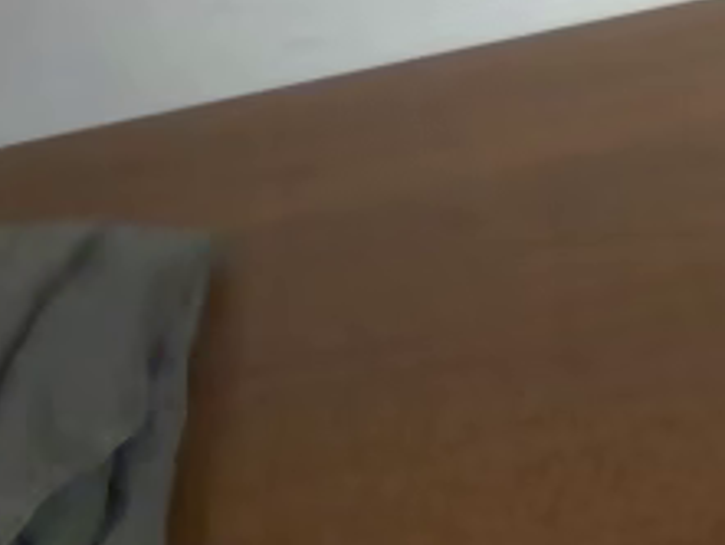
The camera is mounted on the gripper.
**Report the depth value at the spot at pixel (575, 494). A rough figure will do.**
Approximately 33 centimeters

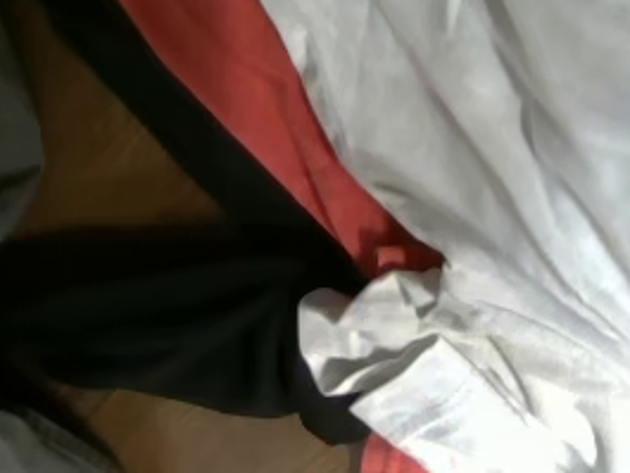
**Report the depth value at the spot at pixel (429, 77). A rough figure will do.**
Approximately 22 centimeters

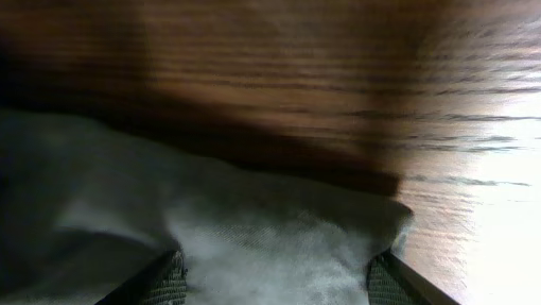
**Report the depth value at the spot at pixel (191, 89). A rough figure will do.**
Approximately 10 centimeters

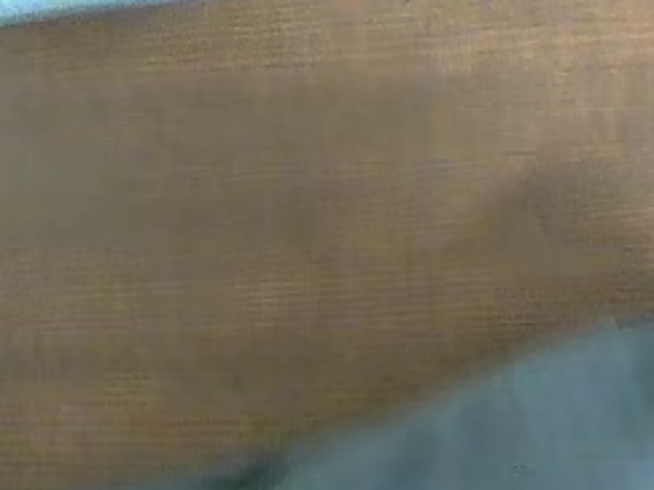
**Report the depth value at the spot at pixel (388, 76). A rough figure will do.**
Approximately 23 centimeters

